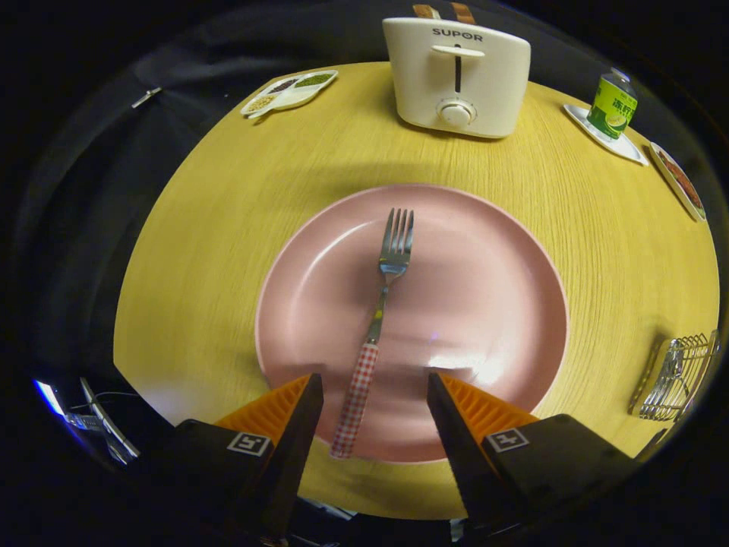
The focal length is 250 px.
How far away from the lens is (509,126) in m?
0.18

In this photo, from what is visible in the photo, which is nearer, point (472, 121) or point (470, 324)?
point (470, 324)

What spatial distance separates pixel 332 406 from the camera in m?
0.14

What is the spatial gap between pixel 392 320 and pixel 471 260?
0.244 ft

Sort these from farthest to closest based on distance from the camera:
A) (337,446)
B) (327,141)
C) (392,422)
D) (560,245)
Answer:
(327,141) > (560,245) > (392,422) > (337,446)

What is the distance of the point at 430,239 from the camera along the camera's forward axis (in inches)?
6.92

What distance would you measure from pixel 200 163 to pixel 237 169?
127 millimetres

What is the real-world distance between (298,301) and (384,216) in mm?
97

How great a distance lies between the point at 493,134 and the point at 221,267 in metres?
0.31

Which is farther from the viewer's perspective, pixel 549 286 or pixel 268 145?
pixel 268 145

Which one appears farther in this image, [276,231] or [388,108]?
[388,108]

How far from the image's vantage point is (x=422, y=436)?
0.13m

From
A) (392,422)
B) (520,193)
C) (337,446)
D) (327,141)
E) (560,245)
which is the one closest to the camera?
(337,446)

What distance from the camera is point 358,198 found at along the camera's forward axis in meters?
0.17

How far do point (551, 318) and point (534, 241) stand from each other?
0.06 metres

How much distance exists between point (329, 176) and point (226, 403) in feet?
0.88

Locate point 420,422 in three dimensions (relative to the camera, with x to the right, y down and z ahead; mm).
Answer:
(36, 112, 134)

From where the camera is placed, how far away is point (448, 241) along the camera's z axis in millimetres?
173

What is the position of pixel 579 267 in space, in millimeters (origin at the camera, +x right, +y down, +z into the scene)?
(176, -9, 149)

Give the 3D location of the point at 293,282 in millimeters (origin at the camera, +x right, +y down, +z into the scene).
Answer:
(-51, 8, 175)

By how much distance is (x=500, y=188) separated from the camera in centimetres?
18.7

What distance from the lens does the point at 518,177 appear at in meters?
0.19

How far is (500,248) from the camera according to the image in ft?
0.53
